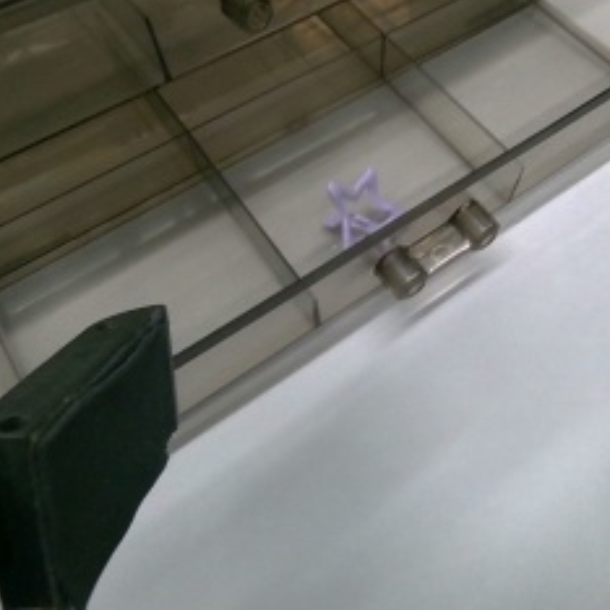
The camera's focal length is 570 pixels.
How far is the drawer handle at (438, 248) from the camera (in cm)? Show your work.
Physical size ≈ 3.4 cm
Edge pixels: (387, 283), (488, 214)
Size in the image = √((488 − 387)² + (283 − 214)²) = 122 px
Distance = focal length × physical size / size in the image = 570 × 3.4 / 122 = 15.9 cm
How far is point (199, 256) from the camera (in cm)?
16.8
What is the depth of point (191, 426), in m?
0.145
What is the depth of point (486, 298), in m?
0.163
